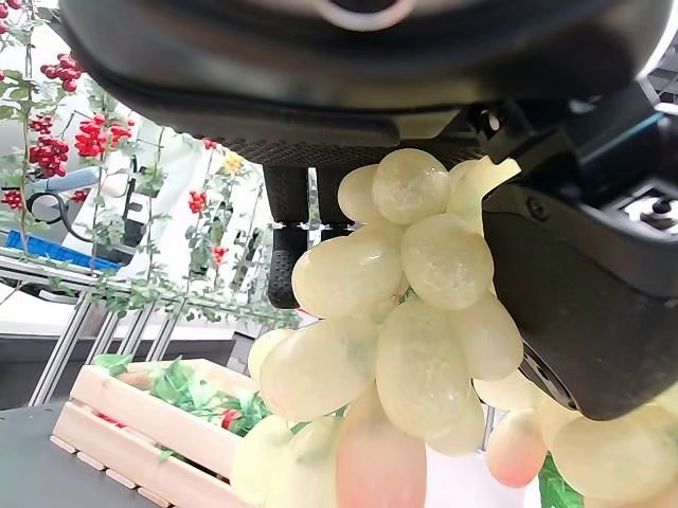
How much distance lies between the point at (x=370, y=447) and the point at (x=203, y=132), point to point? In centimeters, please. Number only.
8.2
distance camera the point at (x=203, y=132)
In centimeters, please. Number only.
6.5
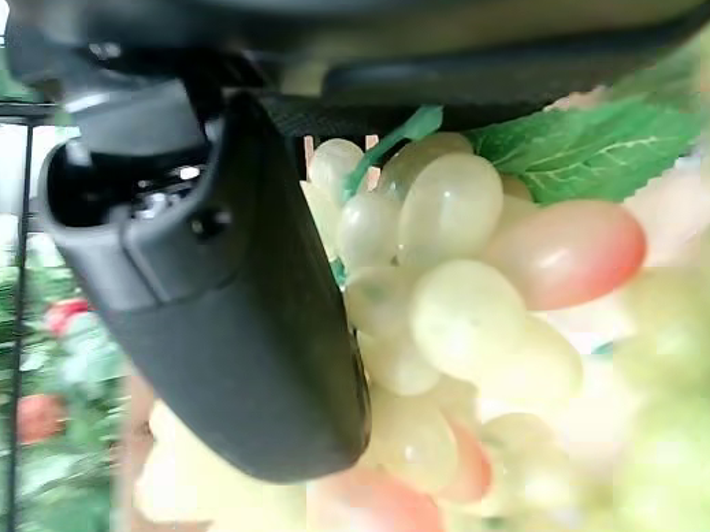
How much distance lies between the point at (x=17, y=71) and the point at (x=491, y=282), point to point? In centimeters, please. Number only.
9.3
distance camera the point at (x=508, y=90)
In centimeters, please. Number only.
6.1
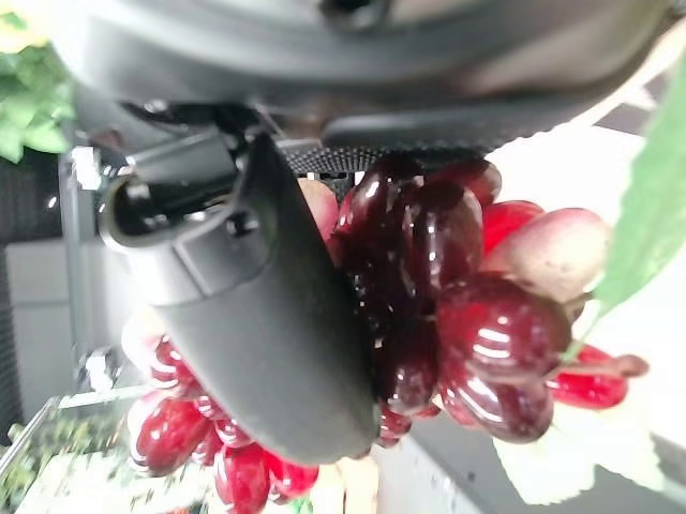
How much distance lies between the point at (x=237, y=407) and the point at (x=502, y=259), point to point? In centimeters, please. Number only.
7.9
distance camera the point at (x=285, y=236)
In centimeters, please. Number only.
6.2
